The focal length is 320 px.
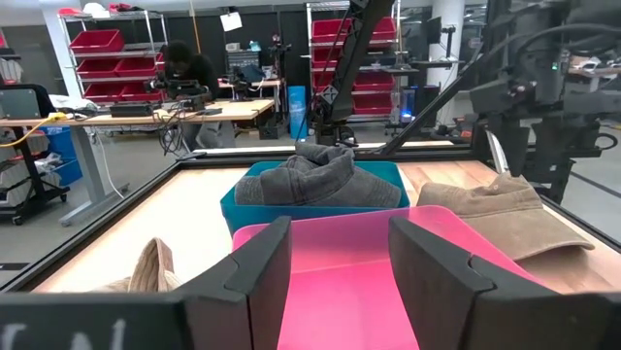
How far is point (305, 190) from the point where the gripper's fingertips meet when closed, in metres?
0.306

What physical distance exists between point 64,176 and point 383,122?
156.77 inches

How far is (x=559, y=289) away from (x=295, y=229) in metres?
0.301

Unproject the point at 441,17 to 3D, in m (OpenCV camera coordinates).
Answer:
(1.600, -1.997, 3.865)

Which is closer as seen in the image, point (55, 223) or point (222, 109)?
point (222, 109)

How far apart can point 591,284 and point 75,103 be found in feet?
10.058

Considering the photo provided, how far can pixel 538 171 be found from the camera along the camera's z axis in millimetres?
418

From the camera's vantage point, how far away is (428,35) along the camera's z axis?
12.866 ft

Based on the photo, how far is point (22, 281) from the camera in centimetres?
38.1

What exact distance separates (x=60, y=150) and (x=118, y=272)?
3744 mm

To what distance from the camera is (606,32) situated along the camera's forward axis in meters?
0.337

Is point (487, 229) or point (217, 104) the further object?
point (217, 104)

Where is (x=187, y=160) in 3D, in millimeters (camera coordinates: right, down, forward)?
(-328, -45, 819)

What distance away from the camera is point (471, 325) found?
6.0 cm

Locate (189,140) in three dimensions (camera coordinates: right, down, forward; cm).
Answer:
(-94.0, -28.7, 238.5)

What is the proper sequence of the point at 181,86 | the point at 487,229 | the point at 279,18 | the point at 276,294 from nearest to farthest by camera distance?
the point at 276,294 → the point at 487,229 → the point at 181,86 → the point at 279,18

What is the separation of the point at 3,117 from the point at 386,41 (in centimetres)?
408.2

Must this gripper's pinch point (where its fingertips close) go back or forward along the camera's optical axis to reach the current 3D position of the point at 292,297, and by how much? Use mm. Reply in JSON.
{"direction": "forward", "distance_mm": 242}

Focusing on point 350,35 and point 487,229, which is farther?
point 350,35

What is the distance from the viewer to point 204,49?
4.833 metres

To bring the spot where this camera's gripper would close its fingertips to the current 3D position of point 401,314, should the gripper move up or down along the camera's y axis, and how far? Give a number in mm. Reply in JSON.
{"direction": "down", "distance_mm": 121}

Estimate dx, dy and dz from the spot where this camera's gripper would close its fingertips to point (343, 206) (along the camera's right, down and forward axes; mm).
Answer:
(31, 19, 310)

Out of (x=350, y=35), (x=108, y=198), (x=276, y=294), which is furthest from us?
(x=108, y=198)

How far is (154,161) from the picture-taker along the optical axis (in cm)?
374.7

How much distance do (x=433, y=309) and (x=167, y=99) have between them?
2909mm

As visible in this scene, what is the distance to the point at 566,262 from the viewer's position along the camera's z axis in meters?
0.384

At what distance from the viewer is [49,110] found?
235.3 cm
